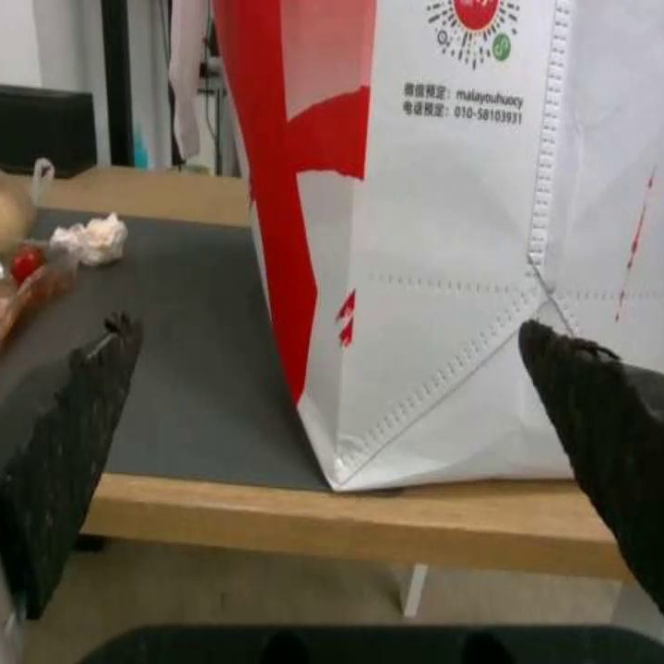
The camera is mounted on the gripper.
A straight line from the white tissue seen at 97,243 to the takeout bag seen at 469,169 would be 0.37 m long.
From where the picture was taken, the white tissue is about 0.46 m away.
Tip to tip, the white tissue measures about 0.06 m.
